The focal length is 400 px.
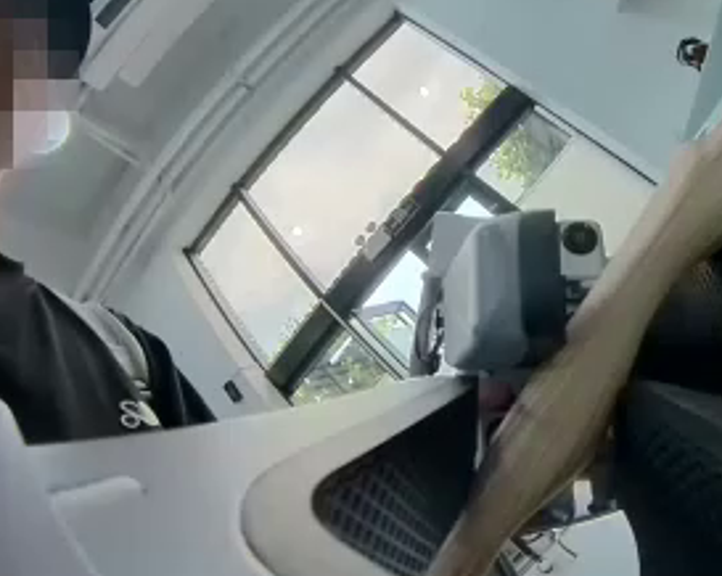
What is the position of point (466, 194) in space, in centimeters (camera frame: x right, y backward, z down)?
(85.5, -326.5, -77.9)

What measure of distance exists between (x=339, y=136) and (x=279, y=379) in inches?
93.41

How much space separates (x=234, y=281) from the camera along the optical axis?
4.482 meters

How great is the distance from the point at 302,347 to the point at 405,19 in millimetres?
3420

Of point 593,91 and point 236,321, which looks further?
point 236,321

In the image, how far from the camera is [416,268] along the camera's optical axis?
134.79 inches

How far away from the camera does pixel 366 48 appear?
3.906 metres

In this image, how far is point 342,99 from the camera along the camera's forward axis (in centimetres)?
395.5

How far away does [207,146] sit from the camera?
162.53 inches

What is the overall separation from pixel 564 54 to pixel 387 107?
1763 mm

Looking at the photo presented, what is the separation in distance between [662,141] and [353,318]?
2983 millimetres

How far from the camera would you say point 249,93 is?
12.700ft

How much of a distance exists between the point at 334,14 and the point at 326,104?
0.913 meters

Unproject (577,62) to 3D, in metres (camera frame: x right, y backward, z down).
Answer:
(1.686, -2.623, -1.883)

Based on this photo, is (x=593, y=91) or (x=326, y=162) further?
(x=326, y=162)

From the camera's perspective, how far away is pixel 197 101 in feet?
13.248

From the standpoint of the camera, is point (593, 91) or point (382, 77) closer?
point (593, 91)

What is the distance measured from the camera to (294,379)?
403.4 centimetres

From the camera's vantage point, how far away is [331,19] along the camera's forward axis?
3.606 metres

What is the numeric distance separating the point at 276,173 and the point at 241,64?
3.677ft

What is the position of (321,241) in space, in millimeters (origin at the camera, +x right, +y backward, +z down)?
(-374, -3943, -420)
